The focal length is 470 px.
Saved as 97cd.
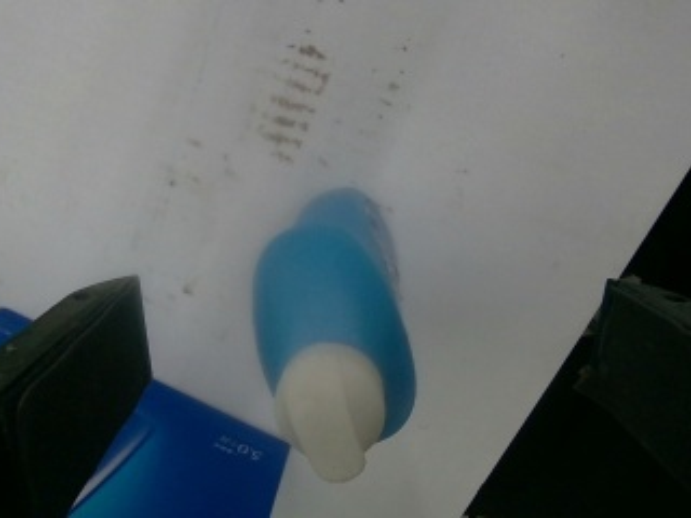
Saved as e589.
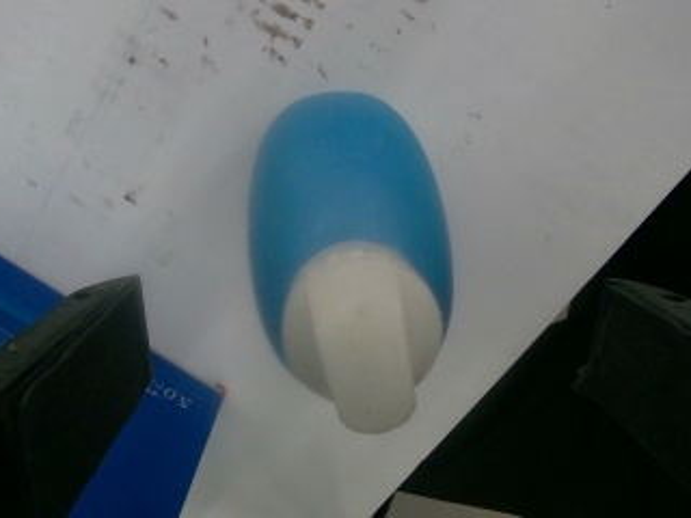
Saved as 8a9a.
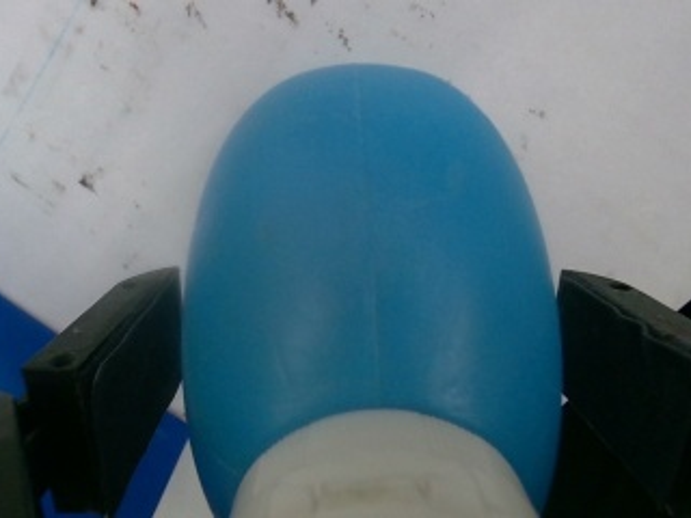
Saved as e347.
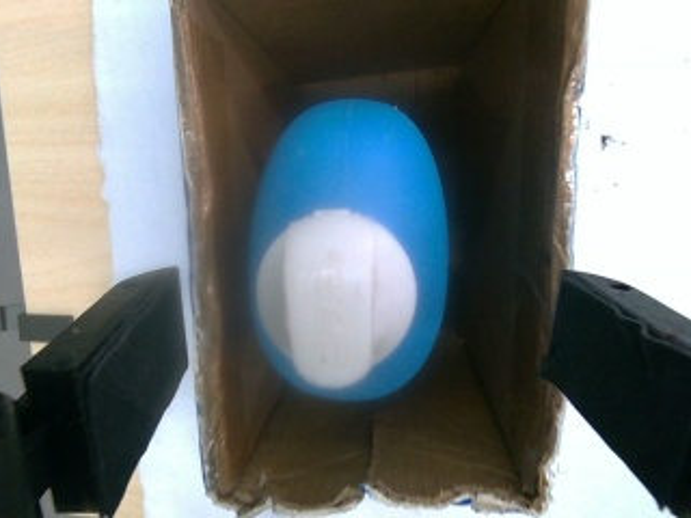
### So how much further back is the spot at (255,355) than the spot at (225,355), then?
About 24 mm.

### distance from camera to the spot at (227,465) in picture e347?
About 137 mm.

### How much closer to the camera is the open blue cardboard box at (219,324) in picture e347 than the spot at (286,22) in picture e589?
112 mm.

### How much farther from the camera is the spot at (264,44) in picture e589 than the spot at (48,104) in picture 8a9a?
52 mm.

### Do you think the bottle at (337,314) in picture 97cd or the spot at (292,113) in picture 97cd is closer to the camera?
The bottle at (337,314) in picture 97cd.

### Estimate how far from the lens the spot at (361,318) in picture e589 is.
About 87 mm.

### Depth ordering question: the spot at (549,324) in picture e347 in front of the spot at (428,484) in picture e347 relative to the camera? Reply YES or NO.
YES.

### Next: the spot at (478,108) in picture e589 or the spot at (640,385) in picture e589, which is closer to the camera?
The spot at (640,385) in picture e589.

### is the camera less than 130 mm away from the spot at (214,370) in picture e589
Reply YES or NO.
NO.

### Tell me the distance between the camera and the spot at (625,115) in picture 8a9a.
About 206 mm.

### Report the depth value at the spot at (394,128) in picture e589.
About 261 mm.

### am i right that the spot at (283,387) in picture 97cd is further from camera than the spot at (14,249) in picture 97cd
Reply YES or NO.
NO.

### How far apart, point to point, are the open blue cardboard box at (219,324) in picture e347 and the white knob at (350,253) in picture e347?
About 47 mm.

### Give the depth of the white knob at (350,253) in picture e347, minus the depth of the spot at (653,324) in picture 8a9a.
42 mm.

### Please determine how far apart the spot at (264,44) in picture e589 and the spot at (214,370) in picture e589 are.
About 200 mm.

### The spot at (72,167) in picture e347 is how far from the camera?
About 314 mm.

